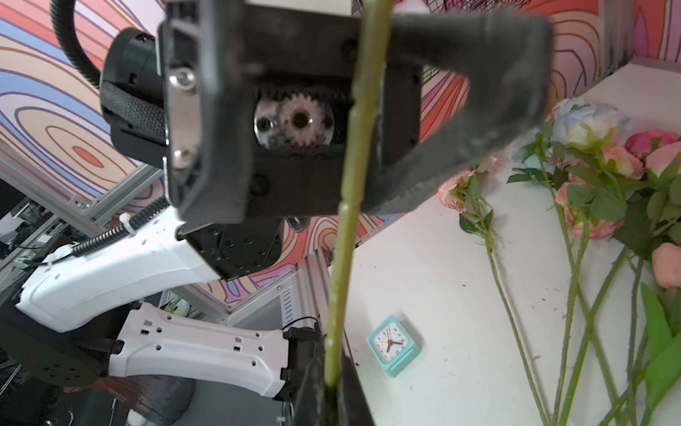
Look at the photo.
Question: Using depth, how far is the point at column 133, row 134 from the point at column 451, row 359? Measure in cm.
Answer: ~45.8 cm.

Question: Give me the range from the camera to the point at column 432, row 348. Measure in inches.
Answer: ~18.5 in.

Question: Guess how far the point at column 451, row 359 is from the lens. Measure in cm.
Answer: ~44.8 cm.

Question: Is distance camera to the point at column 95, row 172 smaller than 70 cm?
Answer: Yes.

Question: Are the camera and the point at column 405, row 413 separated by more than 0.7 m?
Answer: No.

